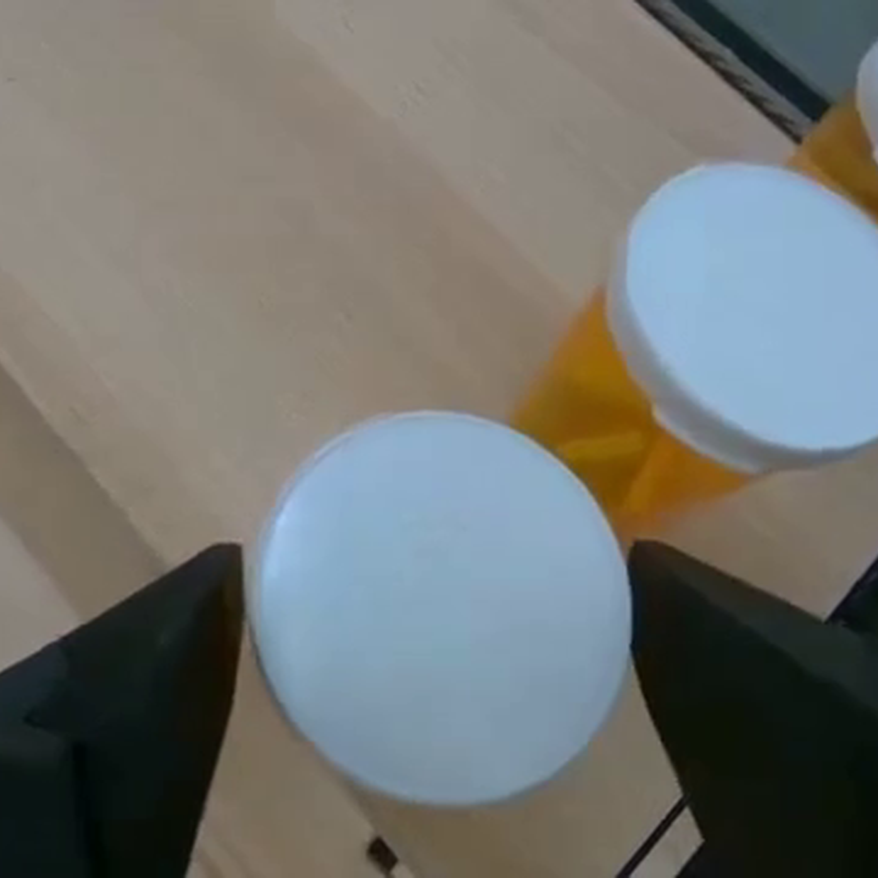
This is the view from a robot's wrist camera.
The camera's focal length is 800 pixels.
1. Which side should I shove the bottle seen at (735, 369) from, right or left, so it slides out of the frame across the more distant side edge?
right
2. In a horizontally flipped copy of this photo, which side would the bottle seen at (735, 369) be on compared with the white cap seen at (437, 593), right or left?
left
